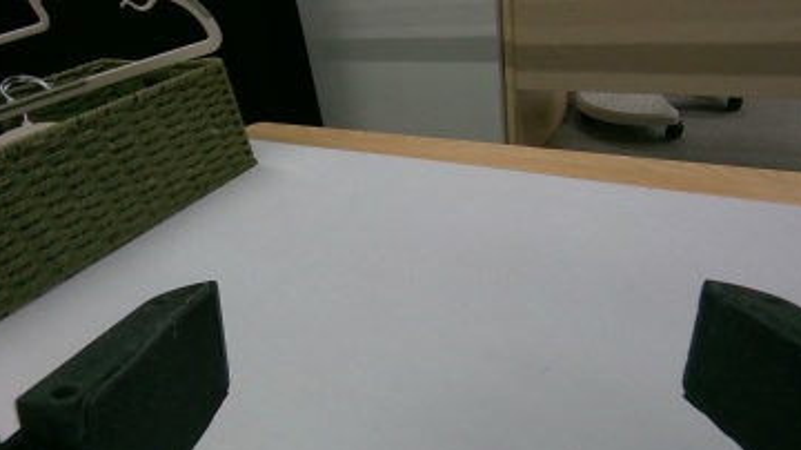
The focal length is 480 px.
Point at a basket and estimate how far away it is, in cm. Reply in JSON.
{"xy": [50, 199], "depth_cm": 40.4}
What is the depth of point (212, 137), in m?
0.52
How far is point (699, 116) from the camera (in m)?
1.80
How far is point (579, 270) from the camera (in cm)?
33.4
